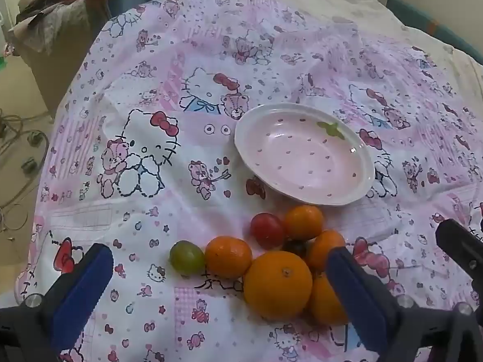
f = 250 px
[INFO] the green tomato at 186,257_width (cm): 3.5
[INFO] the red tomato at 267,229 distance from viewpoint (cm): 24.5
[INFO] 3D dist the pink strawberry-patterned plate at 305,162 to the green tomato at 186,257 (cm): 21.1
